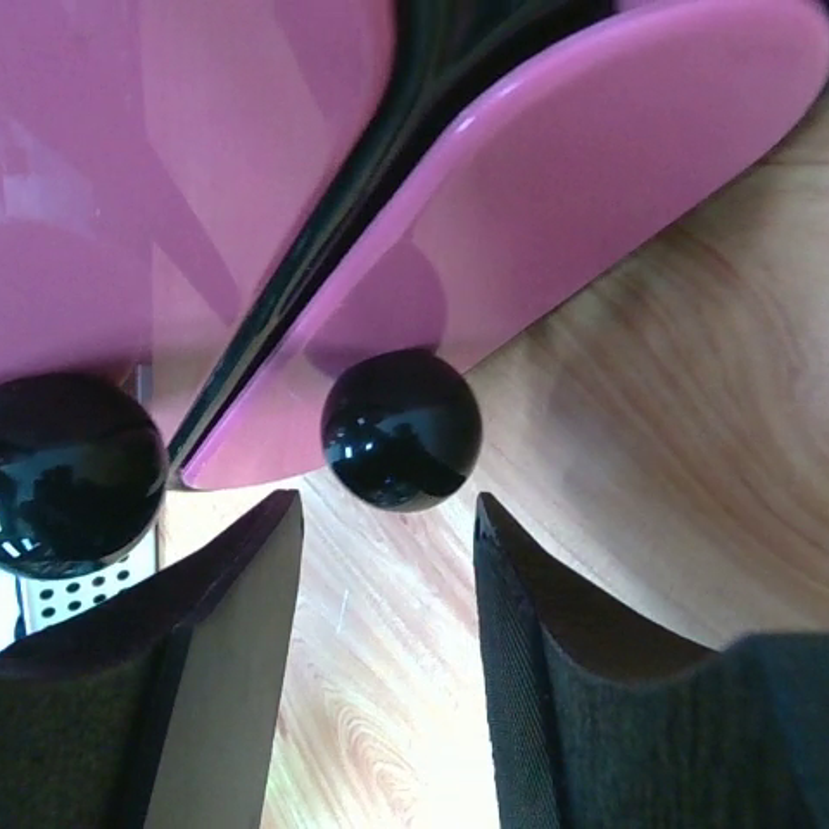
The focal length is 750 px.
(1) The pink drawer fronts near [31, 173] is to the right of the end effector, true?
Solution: no
